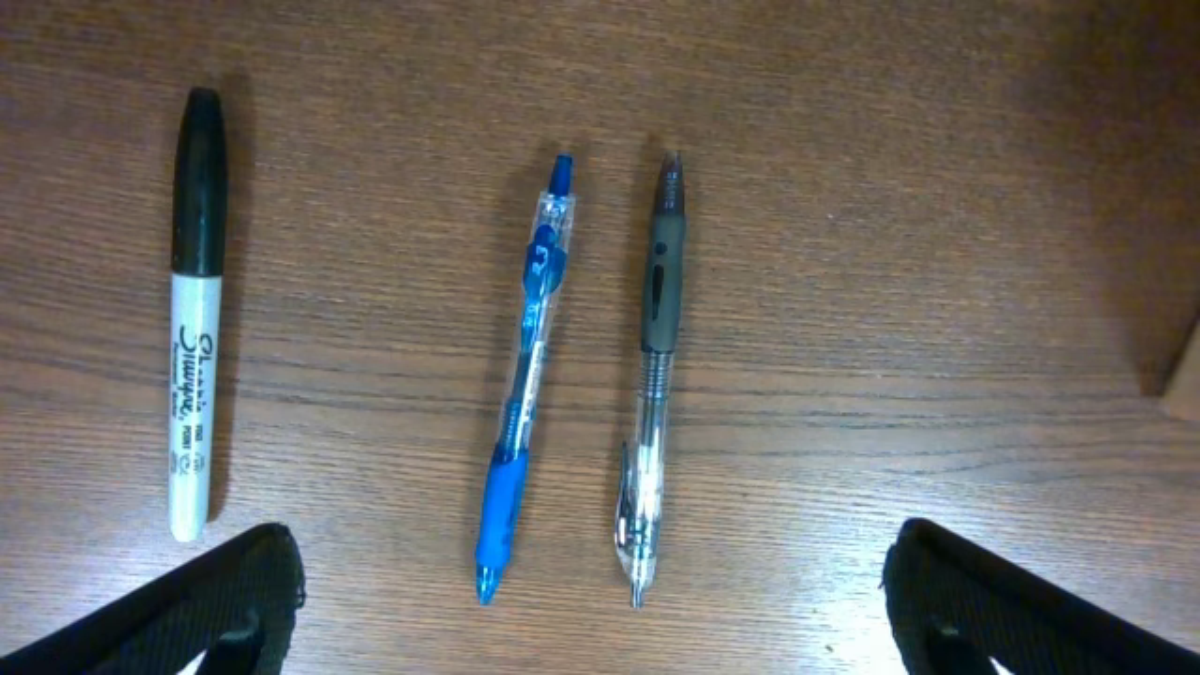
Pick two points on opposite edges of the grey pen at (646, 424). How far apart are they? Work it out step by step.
True span ≈ 14.8 cm
Endpoints: (630, 602), (672, 152)
Apparent span = √((672 − 630)² + (602 − 152)²) = 452 px
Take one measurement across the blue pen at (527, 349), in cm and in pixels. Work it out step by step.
True span ≈ 14.4 cm
Endpoints: (480, 602), (565, 154)
Apparent span = √((565 − 480)² + (602 − 154)²) = 456 px
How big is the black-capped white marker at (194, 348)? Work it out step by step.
True span ≈ 13.6 cm
Endpoints: (187, 541), (204, 89)
Apparent span = √((204 − 187)² + (541 − 89)²) = 452 px
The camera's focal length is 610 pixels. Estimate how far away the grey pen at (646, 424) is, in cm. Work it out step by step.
Distance from the camera = focal length × true span ÷ apparent span = 610 × 14.8 ÷ 452 = 20.0 cm
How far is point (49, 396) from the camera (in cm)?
18.7
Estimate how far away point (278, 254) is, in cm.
18.1
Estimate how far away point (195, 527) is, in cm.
19.0
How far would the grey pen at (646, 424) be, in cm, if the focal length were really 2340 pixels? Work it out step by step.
Distance from the camera = focal length × true span ÷ apparent span = 2340 × 14.8 ÷ 452 = 76.6 cm
